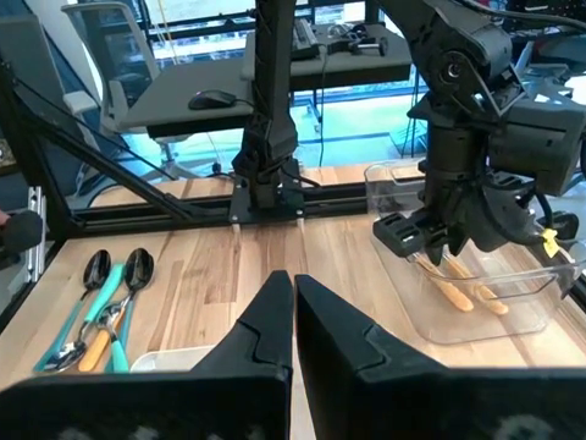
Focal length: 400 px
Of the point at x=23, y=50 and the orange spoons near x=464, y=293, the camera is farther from the point at x=23, y=50.
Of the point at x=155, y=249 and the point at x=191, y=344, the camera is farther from the point at x=155, y=249.
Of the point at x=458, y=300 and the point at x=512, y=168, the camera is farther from the point at x=458, y=300.
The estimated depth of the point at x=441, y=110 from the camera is 390 mm.
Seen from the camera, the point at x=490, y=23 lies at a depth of 360 mm.
